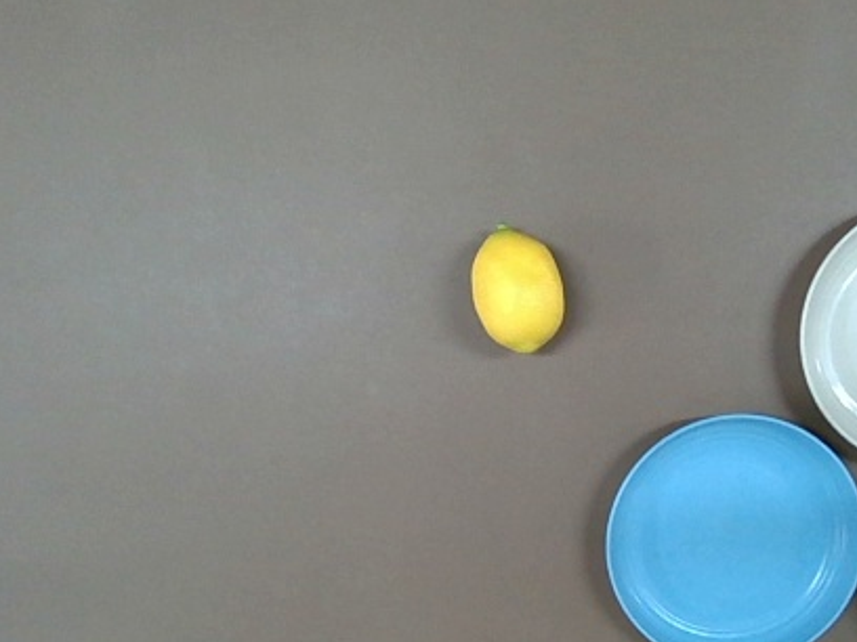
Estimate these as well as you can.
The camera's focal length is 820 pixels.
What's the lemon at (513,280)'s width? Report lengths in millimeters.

roughly 61 mm

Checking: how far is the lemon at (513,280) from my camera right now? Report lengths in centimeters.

roughly 55.6 cm

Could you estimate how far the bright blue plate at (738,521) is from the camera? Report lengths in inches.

roughly 24.8 in

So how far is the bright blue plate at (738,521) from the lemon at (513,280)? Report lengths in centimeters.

roughly 25.6 cm

